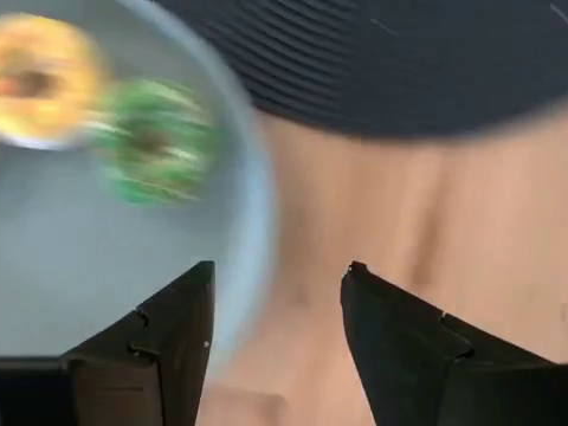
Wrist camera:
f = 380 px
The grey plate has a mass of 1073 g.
Compare the depth of pixel (231, 283) and pixel (466, 328). Which is farther?
Answer: pixel (231, 283)
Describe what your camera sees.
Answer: A blurry view past two black gripper fingers shows a yellow donut and a green donut on a grey plate, with a black ridged mat nearby on a wooden surface.
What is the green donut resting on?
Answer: The green donut is on a grey plate.
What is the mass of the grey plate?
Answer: 1073 g
Checking: how far is the green donut at (150, 137) from pixel (143, 234) in mm?
Answer: 43 millimeters
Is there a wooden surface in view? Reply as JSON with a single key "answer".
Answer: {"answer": "yes"}
What's the depth of the green donut at (150, 137) in this frame in mm?
Answer: 150 millimeters
